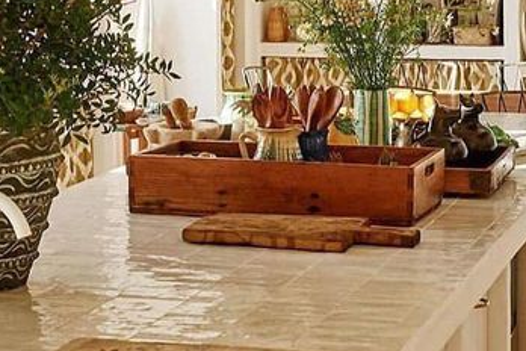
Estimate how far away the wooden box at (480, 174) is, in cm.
409.4
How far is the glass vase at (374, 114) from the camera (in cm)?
444.5
